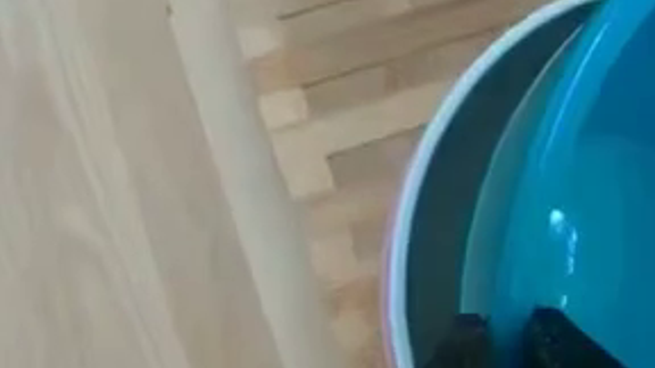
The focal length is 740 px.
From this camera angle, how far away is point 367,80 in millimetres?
262

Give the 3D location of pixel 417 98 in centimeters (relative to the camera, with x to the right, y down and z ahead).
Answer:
(3.3, -3.0, 26.0)

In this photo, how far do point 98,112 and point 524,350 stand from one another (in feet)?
1.267

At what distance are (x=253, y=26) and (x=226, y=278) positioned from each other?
186 mm

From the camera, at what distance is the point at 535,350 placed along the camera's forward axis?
0.088 m

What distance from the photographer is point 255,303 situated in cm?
41.2

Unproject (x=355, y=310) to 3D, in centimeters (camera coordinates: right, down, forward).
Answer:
(1.0, 4.2, 24.5)

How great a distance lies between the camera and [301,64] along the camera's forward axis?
0.864ft

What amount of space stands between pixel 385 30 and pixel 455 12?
0.088ft

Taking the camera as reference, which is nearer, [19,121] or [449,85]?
[449,85]

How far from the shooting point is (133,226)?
0.422 metres

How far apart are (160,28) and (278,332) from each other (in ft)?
0.622

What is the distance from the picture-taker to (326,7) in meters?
0.268

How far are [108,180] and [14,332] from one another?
3.73 inches

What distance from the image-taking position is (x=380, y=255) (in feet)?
0.823

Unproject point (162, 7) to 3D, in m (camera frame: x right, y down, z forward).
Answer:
(-0.094, -0.102, 0.449)

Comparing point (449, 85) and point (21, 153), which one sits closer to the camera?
point (449, 85)

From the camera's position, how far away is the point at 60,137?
434 millimetres

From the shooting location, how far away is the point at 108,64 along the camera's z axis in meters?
0.442

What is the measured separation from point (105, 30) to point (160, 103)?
5.4 cm
